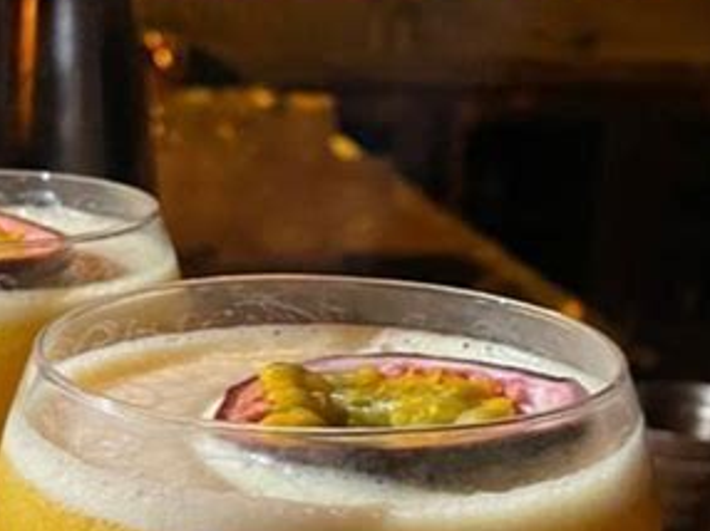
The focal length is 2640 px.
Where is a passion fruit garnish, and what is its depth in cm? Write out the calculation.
Position in the image: (390, 395)
Edges: (222, 398), (582, 390)
Apparent span = √((582 − 222)² + (398 − 390)²) = 360 px
True span ≈ 5.8 cm
Depth = focal length × true span / apparent span = 2640 × 5.8 / 360 = 42.5 cm
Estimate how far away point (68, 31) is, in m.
0.74
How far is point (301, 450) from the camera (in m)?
0.40
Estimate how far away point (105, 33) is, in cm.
74.7
